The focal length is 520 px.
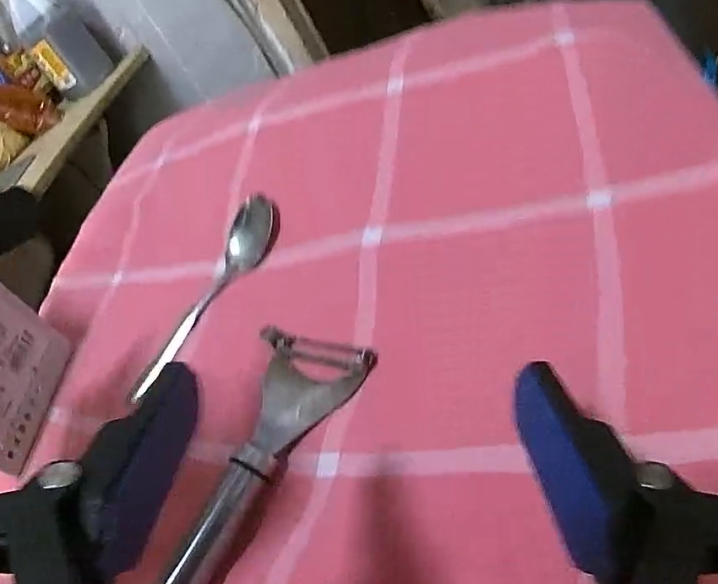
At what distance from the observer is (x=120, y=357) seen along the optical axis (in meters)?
0.286

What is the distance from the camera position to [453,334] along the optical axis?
19.3 centimetres

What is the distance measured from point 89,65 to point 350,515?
2.581 feet

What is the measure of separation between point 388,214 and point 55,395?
0.801ft

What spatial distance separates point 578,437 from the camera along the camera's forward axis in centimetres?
8.5

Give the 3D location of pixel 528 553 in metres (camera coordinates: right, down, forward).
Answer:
(0.048, 0.076, 0.129)

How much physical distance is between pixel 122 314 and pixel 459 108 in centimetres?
23.8

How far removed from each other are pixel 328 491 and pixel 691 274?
149 millimetres

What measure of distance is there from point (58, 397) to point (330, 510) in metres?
0.219

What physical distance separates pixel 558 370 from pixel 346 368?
8.7cm

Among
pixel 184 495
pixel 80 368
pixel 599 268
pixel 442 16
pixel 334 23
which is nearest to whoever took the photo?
pixel 599 268

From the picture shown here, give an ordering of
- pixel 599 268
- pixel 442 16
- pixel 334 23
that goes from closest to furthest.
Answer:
pixel 599 268 → pixel 334 23 → pixel 442 16

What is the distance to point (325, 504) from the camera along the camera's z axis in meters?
0.176

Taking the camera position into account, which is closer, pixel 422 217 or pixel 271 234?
pixel 422 217

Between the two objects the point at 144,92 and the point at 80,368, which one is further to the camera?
the point at 144,92

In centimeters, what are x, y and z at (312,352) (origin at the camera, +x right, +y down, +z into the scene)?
(-2.0, 2.7, 22.5)

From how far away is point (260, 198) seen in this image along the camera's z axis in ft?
0.923

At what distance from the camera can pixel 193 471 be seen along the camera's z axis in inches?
8.48

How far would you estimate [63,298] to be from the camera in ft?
1.178

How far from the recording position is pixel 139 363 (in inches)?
10.81

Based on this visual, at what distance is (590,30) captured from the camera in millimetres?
231

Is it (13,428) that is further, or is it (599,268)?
(13,428)

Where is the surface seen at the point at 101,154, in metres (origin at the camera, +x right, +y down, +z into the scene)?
(-0.434, -0.223, 0.776)
